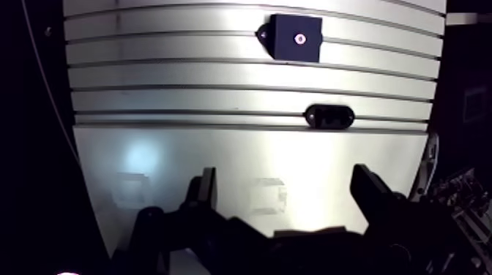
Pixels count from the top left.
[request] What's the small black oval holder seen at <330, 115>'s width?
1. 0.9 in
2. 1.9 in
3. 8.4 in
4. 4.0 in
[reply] 2
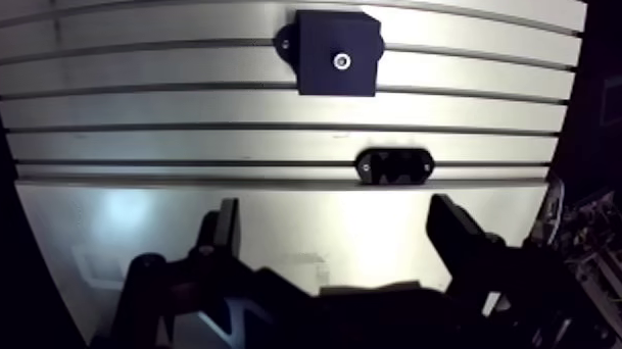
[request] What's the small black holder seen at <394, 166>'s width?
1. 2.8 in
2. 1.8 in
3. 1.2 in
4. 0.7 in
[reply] 2
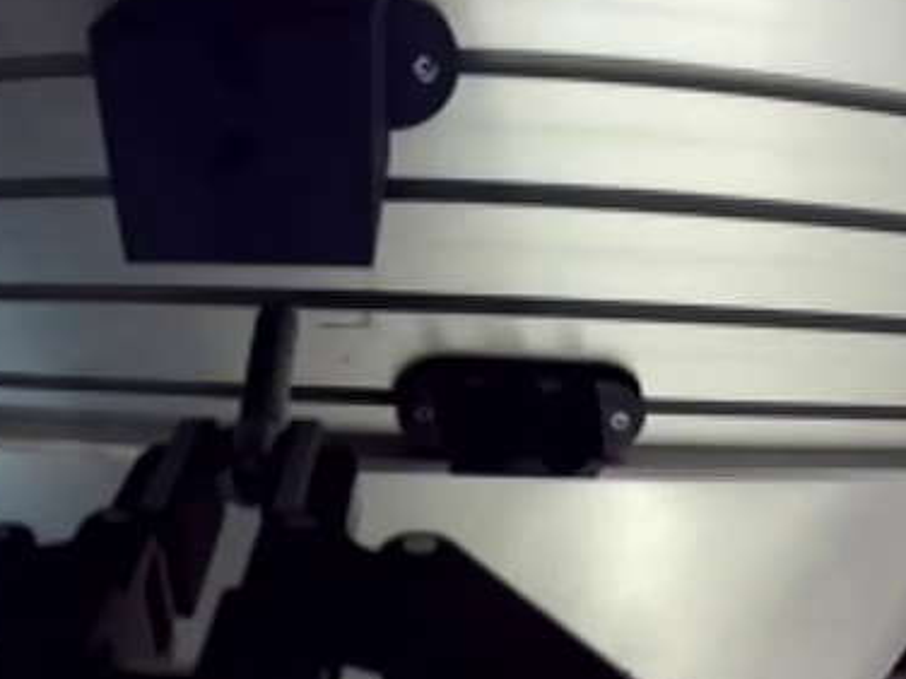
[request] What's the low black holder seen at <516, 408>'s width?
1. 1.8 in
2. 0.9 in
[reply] 1
